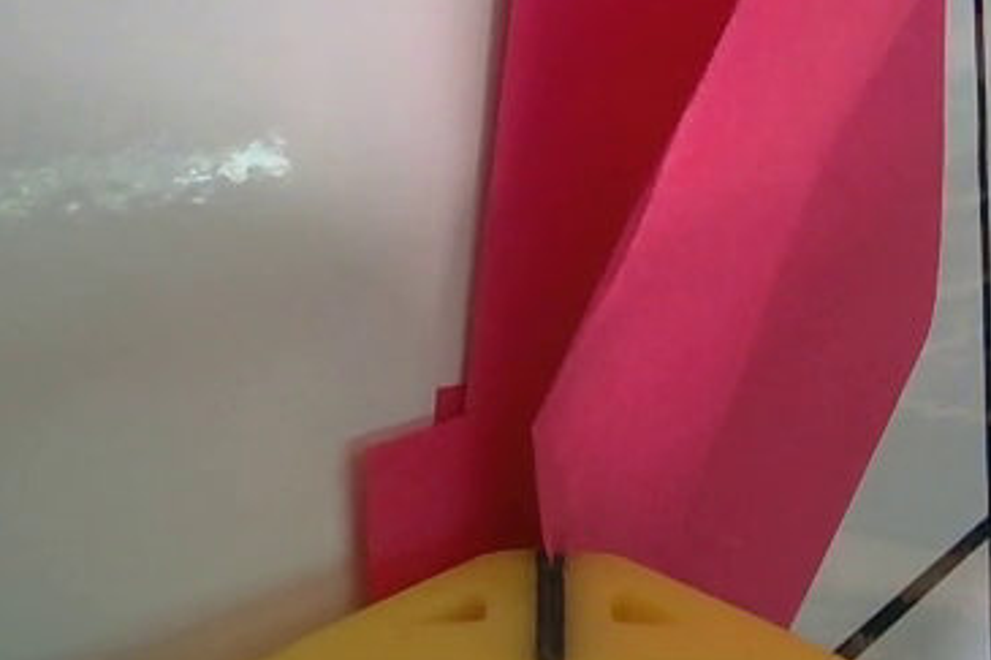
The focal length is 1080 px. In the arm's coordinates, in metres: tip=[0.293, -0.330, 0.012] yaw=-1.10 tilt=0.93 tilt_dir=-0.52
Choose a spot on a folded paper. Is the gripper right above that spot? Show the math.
Folded paper: pixel (758, 101)
Where the gripper would land: (498, 589)
Gap right in the image ~ 0.039 m
Gap up in the image ~ 0.046 m
Image right, in the arm's axes = (cos(yaw), sin(yaw)) = (cos(-1.10), sin(-1.10)) = (0.454, -0.891)
Image up, in the arm's axes = (-sin(yaw), cos(yaw)) = (0.891, 0.454)
Move = gap right * image right + gap up * image up = 0.039 * (0.454, -0.891) + 0.046 * (0.891, 0.454) = (0.059, -0.014) m
Target = tip + move = (0.293, -0.330) + (0.059, -0.014) = (0.352, -0.344) m
Length of the move = sqrt(0.059**2 + (-0.014)**2) = 0.061 m
Lined up (within 0.02 m)? 0.061 >= 0.02, so no
